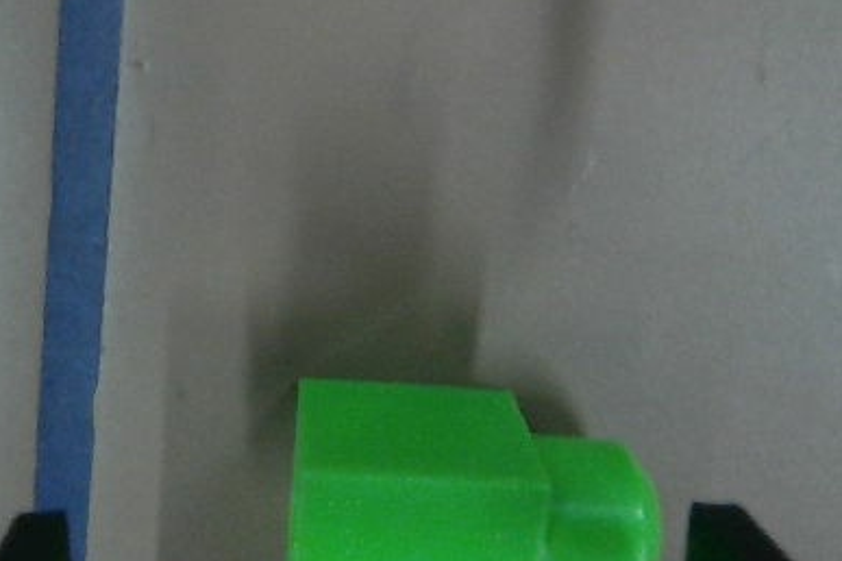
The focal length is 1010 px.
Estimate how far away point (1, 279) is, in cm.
17.4
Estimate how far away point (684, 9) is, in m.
0.161
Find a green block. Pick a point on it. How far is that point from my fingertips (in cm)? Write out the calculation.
Where the fingertips would meet: at (372, 531), depth ≈ 16.0 cm
Green block: at (451, 535), depth ≈ 15.0 cm
Forward = object depth - fingertip depth = 15.0 - 16.0 = -1.0 cm
Right of the fingertips ≈ 1.1 cm
Down from the fingertips ≈ -0.3 cm
Straight-line distance = sqrt(forward^2 + right^2 + down^2) = sqrt((-1.0)^2 + 1.1^2 + (-0.3)^2) = 1.5 cm
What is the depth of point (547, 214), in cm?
17.0
